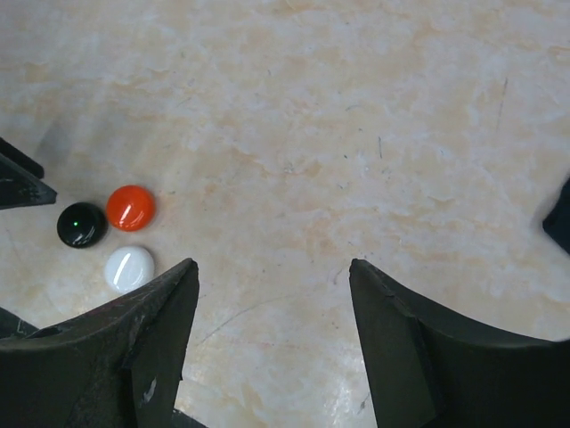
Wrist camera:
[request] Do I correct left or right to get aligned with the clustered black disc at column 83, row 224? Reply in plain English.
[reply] Relative to the gripper, the clustered black disc at column 83, row 224 is on the left.
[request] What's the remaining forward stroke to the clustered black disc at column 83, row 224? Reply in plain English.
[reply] To be level with the clustered black disc at column 83, row 224, the gripper must still advance 140mm.
